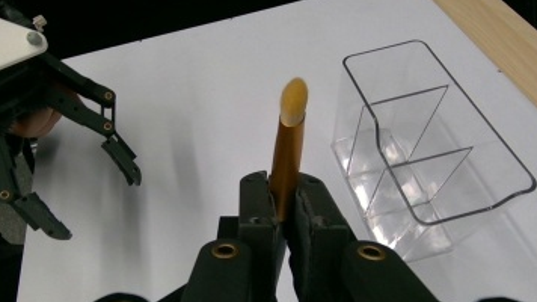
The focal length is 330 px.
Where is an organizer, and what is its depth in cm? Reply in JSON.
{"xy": [429, 135], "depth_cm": 24.7}
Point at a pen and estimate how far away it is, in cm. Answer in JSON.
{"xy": [287, 147], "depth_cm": 8.6}
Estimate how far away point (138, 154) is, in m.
0.34
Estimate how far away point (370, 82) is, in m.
0.26
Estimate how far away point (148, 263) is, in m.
0.28
